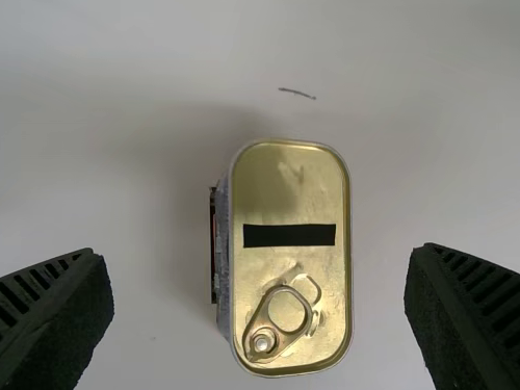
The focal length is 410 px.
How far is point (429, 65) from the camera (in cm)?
26.9
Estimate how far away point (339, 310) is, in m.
0.176
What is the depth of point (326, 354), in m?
0.172
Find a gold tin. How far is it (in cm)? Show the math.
Location: (283, 238)
Endpoints: (280, 139), (285, 374)
Size in pixels = √((285 - 280)² + (374 - 139)²) = 235 px
True size ≈ 9.7 cm
Distance = focal length · true size / size in pixels = 410 · 9.7 / 235 = 16.9 cm
